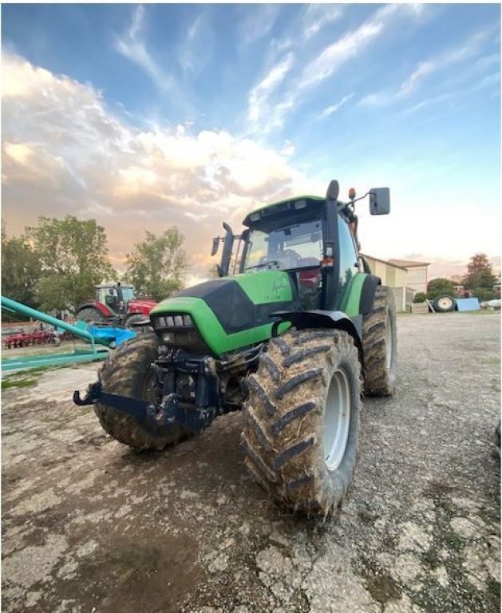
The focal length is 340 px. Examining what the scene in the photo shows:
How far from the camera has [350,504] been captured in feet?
7.28

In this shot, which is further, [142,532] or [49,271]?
[49,271]

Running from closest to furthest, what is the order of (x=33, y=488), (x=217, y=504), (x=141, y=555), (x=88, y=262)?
(x=141, y=555), (x=217, y=504), (x=33, y=488), (x=88, y=262)

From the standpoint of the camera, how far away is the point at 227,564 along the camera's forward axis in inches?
70.4

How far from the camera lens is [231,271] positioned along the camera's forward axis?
3.96m

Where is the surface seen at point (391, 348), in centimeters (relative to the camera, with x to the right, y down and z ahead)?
(201, 60, 487)

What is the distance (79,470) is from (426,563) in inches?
106

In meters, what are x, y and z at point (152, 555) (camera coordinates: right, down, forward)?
(-0.55, 1.39, 1.89)

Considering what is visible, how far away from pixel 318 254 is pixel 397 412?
2011mm

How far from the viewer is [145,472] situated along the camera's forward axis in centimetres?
280

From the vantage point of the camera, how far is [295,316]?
93.7 inches

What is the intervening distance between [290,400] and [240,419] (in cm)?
213

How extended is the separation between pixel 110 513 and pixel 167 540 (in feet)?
1.82

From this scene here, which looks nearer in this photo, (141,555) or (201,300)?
(141,555)

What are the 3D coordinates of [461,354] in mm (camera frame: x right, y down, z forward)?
(4348, 996, 7008)

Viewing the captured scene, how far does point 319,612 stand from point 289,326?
6.32ft

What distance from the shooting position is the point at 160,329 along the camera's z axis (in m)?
2.60

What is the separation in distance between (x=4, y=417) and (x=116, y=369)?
309 cm

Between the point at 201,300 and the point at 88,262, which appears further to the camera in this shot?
the point at 88,262

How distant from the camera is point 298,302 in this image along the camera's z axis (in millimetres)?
3164

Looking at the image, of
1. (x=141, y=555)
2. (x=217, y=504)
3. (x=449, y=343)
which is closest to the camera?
(x=141, y=555)

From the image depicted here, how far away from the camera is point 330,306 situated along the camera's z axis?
3.10 m

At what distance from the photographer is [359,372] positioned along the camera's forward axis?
257 cm
